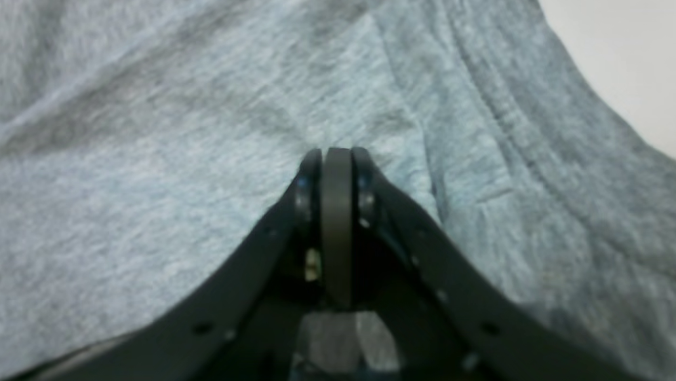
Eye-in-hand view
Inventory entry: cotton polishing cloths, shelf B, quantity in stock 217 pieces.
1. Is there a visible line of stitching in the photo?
Yes, there is.
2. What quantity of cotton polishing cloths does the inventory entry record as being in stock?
The entry records 217 pieces in stock.
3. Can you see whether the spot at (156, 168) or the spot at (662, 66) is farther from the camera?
The spot at (156, 168)
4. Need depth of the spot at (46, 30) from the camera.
0.18 meters
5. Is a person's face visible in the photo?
No, it is not.
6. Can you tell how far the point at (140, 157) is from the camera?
0.16 meters
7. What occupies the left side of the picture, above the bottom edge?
It is a piece of heathered grey fabric.
